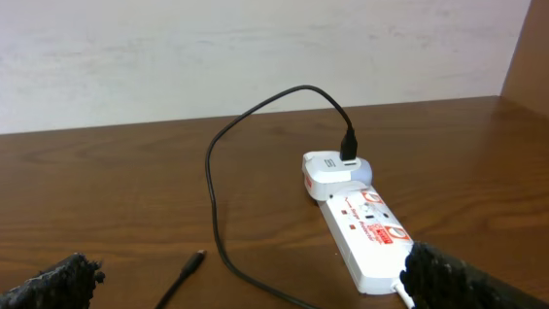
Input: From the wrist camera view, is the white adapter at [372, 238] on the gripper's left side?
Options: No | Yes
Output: No
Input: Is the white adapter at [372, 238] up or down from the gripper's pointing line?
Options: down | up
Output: down
